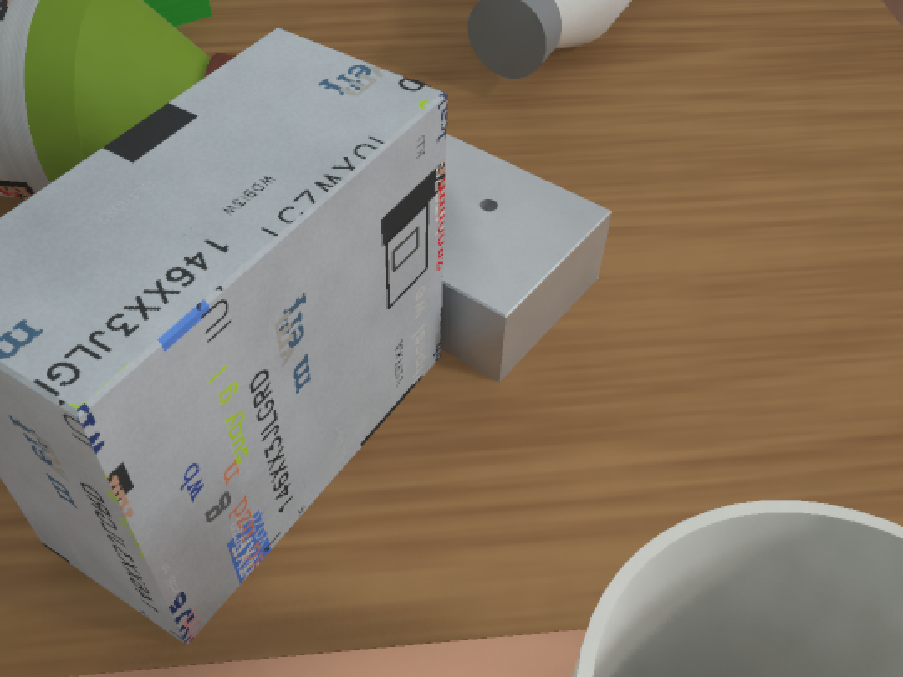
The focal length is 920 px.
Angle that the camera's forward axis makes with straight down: 43°
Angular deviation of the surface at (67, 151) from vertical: 6°
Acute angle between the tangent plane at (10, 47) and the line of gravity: 55°
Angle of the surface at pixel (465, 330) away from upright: 0°
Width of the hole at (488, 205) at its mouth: 5 mm
